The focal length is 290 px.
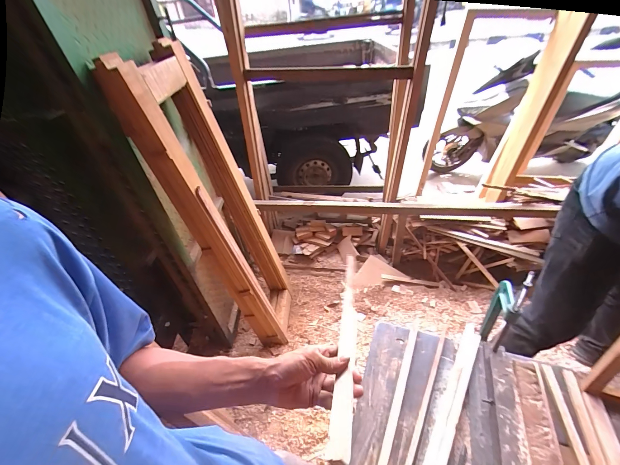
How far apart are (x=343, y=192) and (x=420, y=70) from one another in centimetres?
93.7

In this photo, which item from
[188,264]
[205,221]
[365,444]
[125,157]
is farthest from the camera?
[188,264]

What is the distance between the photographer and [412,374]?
641 millimetres

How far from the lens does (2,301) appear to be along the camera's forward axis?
16.5cm

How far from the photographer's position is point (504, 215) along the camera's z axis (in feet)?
5.40

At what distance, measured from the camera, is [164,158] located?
2.891ft

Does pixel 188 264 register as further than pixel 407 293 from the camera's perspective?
No

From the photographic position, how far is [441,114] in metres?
1.97

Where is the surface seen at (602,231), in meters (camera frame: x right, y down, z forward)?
(0.790, -0.003, 0.775)

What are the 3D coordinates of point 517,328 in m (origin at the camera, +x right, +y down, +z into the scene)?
(0.696, 0.322, 0.961)

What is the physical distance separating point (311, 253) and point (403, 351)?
137.7 centimetres

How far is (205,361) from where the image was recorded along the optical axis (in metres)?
0.38

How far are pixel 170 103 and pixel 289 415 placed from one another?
140.9cm

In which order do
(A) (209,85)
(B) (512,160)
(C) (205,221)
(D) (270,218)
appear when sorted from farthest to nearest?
(D) (270,218)
(A) (209,85)
(B) (512,160)
(C) (205,221)

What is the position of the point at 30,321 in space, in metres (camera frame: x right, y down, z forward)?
(-0.168, 0.054, 0.172)

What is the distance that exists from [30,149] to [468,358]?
52.28 inches

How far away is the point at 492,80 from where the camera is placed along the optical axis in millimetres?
2249

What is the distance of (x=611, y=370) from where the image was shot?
1.715ft

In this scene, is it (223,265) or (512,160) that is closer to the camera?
(223,265)

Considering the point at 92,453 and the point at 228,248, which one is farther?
the point at 228,248

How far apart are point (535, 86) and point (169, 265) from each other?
78.13 inches

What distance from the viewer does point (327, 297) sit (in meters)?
1.84

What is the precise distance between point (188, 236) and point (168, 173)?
40.4 cm
